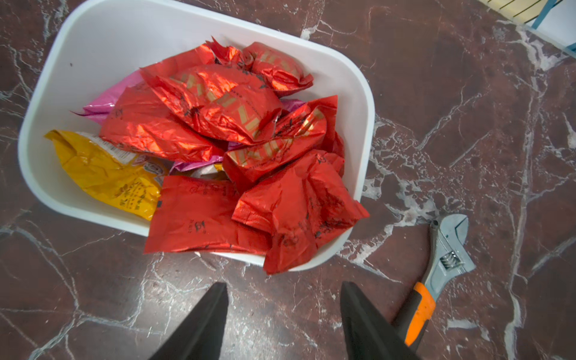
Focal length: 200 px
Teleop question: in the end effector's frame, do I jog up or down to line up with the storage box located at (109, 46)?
Up.
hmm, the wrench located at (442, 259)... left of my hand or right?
Right.
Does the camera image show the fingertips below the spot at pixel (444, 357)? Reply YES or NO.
NO.
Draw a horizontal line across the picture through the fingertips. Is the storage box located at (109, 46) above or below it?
Above.
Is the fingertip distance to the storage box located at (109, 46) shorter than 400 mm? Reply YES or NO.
YES.
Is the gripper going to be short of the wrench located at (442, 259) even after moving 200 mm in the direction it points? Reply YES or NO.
NO.
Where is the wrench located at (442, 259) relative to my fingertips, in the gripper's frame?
Right by 165 mm, down by 76 mm, forward by 91 mm.
